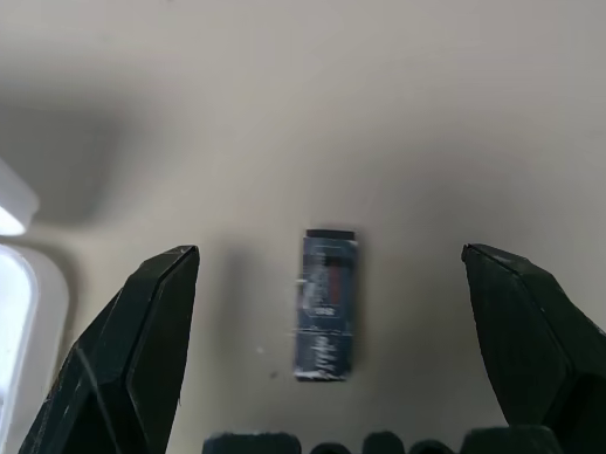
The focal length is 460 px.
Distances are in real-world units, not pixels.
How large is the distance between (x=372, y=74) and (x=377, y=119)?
16mm

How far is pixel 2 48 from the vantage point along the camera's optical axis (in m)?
0.156

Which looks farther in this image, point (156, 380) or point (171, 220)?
point (171, 220)

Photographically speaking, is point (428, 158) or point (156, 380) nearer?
point (156, 380)

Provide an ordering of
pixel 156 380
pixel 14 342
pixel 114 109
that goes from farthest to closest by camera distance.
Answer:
1. pixel 114 109
2. pixel 14 342
3. pixel 156 380

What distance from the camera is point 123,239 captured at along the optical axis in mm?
142

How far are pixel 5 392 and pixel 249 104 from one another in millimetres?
112

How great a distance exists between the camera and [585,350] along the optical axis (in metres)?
0.079

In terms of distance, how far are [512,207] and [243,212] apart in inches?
3.30

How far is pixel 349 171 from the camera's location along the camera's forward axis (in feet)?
0.480

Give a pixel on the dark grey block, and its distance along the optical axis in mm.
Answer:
[326, 304], 127 mm

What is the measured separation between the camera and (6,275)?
0.440ft

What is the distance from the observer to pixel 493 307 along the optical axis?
10.5cm

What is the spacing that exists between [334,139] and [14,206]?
9.2cm

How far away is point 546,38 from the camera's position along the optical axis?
152 mm

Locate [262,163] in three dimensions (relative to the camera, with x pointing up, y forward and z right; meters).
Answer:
(0.020, 0.147, -0.013)

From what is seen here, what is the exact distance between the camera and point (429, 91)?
15.0 cm

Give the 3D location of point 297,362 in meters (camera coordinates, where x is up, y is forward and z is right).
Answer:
(-0.036, 0.124, -0.001)
